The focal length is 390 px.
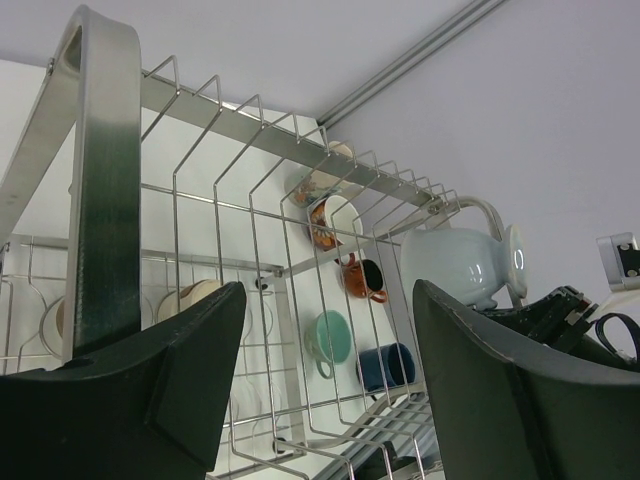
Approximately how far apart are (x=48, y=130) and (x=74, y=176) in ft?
0.452

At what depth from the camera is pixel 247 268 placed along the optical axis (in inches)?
26.16

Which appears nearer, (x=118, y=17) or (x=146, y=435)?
(x=146, y=435)

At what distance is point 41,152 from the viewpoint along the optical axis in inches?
9.85

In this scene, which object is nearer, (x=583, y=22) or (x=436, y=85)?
(x=583, y=22)

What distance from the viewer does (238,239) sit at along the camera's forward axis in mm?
687

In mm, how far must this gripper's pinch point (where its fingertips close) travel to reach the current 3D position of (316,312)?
622

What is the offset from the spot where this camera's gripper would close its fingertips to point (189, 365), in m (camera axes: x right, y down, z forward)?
(-0.033, 0.011, -0.056)

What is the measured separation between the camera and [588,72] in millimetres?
670

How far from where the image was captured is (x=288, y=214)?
79.9cm

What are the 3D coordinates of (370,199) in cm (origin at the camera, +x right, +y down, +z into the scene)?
(11.4, -10.3, 98.2)

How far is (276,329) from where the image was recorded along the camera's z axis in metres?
0.677

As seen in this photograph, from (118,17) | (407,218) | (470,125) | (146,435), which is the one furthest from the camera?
(470,125)

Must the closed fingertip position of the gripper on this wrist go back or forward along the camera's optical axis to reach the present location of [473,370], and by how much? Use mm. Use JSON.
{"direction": "back", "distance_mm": 62}

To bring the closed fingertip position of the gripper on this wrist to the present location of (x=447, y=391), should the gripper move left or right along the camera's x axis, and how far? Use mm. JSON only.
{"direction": "right", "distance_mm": 33}

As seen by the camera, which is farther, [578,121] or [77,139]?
[578,121]

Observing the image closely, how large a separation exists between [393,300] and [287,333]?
0.361m

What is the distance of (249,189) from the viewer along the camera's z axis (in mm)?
747

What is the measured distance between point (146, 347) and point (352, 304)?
2.544ft

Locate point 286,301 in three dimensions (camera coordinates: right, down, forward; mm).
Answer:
(-69, 109, 699)

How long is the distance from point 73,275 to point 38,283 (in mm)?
413

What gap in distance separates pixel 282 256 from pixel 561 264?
1.720ft

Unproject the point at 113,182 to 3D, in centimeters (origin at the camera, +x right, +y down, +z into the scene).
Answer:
(-7.2, -2.0, 13.3)

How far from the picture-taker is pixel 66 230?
1.629 feet

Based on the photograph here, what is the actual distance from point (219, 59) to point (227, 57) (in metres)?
0.014

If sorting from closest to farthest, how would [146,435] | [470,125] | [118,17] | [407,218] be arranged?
[146,435] < [407,218] < [118,17] < [470,125]

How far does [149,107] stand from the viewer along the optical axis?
0.235 m
